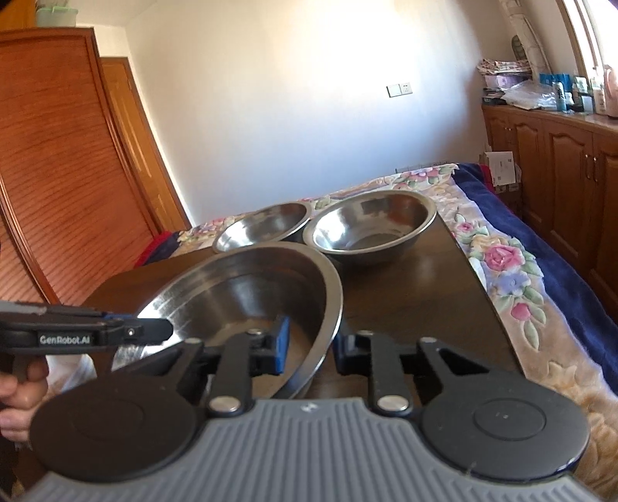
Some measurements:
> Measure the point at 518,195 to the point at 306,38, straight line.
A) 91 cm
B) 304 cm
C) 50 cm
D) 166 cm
D
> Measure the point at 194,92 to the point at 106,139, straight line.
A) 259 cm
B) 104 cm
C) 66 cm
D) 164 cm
B
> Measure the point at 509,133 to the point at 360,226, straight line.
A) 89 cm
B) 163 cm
B
